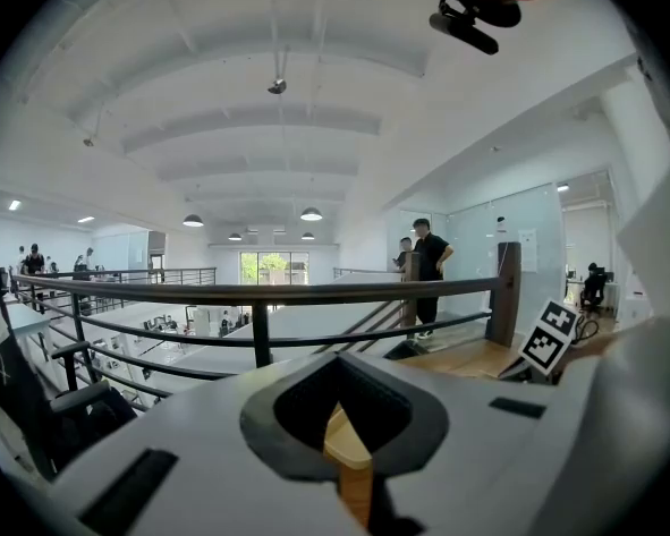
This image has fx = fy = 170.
* **camera range to the point at (392, 354):** 2.29 metres
* **proximity winner the point at (219, 270) vs the point at (369, 153):** the point at (369, 153)
* **the point at (287, 229) depth value:** 5.68 metres
* **the point at (240, 204) depth:** 5.19 metres
* **d(the point at (198, 357), the point at (433, 270)):** 3.58 metres
* **depth of the point at (433, 270):** 2.22 metres
* **spatial distance the point at (287, 229) to the point at (392, 354):** 4.93 metres
* **sensor-to-point at (198, 357) distance:** 1.91 metres
